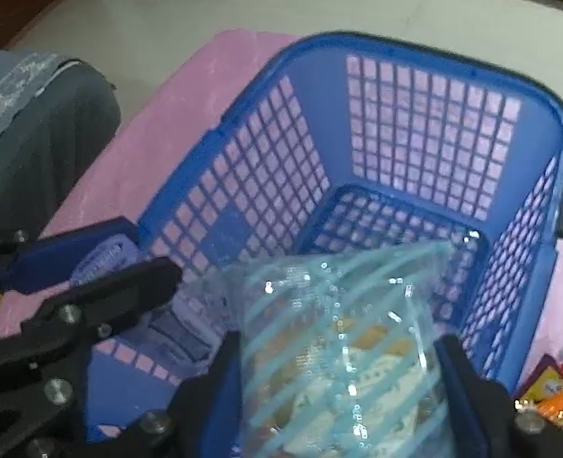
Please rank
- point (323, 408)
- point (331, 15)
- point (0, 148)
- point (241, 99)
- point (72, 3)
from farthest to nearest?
point (72, 3), point (331, 15), point (0, 148), point (241, 99), point (323, 408)

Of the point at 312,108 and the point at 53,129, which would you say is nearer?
the point at 312,108

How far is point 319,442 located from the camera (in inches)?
3.34

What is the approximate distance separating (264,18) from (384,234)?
1.216 metres

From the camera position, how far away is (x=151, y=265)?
0.133 m

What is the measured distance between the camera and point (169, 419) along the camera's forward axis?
7.8 centimetres

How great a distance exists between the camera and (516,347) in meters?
0.124

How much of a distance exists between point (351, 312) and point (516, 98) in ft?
0.537

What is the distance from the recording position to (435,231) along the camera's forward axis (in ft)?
0.937

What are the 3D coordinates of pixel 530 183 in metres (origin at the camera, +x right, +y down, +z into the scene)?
(0.137, -0.026, 0.198)

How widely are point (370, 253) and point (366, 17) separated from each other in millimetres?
1245

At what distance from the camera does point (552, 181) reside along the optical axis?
0.514 feet

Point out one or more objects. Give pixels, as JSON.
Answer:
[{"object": "blue mesh basket", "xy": [462, 80]}]

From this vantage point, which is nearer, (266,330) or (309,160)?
(266,330)

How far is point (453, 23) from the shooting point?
1.050 meters

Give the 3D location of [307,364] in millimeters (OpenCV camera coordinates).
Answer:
(6, 33, 96)

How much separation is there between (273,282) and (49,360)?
0.065 meters

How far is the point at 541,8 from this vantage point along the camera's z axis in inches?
39.88
